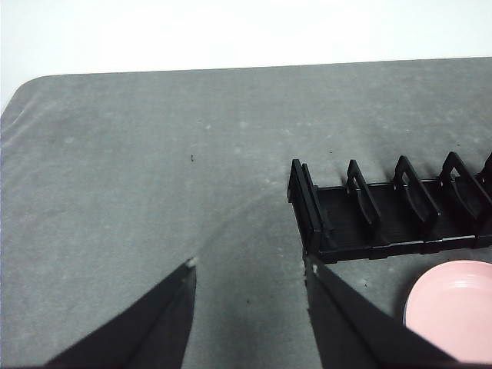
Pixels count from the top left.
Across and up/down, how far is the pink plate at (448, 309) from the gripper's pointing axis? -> Shift 0.224 meters to the right and 0.203 meters down.
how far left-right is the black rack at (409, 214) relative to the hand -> It's 0.215 meters to the right.
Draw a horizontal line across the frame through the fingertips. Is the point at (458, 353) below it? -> Yes.
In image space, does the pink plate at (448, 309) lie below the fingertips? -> Yes.
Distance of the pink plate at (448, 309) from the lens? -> 0.401 meters, roughly.
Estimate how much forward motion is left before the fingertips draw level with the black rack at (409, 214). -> Roughly 0.331 meters.
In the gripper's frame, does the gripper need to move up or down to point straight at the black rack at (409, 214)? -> In the tool frame, pointing straight at the black rack at (409, 214) requires the gripper to move down.
